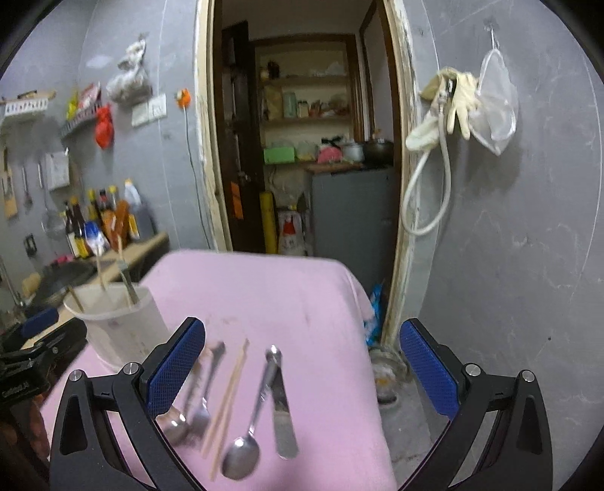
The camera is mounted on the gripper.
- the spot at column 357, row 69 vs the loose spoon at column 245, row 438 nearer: loose spoon at column 245, row 438
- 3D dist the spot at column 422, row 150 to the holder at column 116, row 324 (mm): 797
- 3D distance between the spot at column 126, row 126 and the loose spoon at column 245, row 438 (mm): 1052
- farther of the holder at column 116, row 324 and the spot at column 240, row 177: spot at column 240, row 177
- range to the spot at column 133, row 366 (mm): 60
